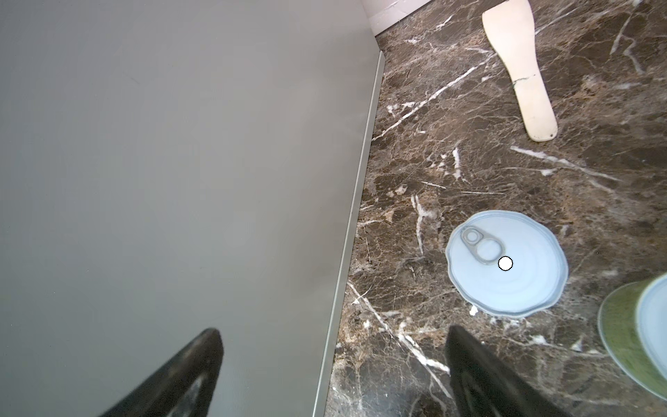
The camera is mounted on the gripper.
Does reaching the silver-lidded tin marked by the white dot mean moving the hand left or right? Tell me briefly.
Right!
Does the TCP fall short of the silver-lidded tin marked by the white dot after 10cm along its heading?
No.
